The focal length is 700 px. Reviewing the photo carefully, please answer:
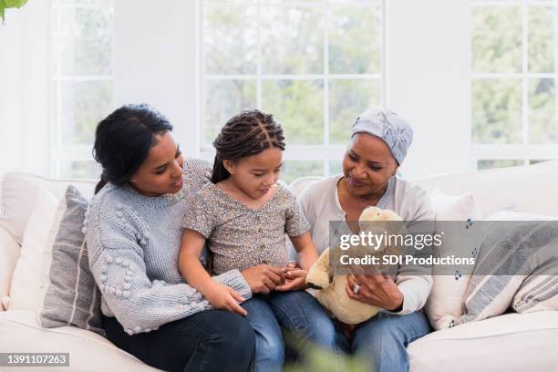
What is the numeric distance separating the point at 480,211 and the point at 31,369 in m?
1.63

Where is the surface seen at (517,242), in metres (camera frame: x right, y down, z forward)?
(0.76, 0.18, 2.23)

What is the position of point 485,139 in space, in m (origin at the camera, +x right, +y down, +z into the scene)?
(1.11, -0.25, 3.75)

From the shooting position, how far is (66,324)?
2.12 meters

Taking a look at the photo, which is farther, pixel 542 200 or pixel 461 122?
pixel 461 122

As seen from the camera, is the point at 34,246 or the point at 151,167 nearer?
the point at 151,167

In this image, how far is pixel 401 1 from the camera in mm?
3541

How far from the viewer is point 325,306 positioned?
2111mm

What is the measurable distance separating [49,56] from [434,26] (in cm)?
206

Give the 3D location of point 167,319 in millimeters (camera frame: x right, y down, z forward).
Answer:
(-310, 371, 1943)

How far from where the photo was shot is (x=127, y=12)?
3.60m

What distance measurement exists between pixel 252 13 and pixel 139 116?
181 cm

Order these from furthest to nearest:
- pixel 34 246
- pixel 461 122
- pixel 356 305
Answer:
pixel 461 122
pixel 34 246
pixel 356 305

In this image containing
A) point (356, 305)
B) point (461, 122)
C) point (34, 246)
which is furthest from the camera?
point (461, 122)

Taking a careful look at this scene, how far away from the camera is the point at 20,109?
3.64 metres

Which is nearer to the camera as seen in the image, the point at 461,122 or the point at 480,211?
the point at 480,211

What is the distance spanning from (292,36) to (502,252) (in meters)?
1.93

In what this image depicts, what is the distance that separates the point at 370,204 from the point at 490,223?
1.35ft

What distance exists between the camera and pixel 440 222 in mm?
2348

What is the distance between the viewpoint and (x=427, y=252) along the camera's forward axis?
2.27 m

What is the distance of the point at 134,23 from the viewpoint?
3607mm

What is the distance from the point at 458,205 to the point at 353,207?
1.19ft

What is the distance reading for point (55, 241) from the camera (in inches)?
86.6
